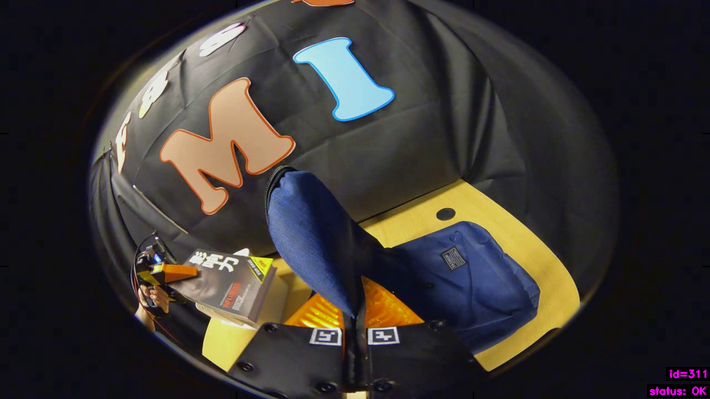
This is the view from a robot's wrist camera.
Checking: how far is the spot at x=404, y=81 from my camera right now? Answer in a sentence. Seen from the camera, the spot at x=404, y=81 lies at a depth of 32.8 centimetres.
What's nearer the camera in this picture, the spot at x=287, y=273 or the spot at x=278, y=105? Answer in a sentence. In the depth comparison of the spot at x=287, y=273 and the spot at x=278, y=105, the closer one is the spot at x=278, y=105.
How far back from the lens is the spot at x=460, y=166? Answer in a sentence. As far as I can tell, the spot at x=460, y=166 is 46.6 centimetres from the camera.
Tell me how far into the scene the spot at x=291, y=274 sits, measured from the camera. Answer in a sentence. The spot at x=291, y=274 appears at a camera distance of 53.1 centimetres.
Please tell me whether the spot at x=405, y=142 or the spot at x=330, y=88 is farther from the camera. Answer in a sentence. Depth comparison of the spot at x=405, y=142 and the spot at x=330, y=88: the farther is the spot at x=405, y=142.
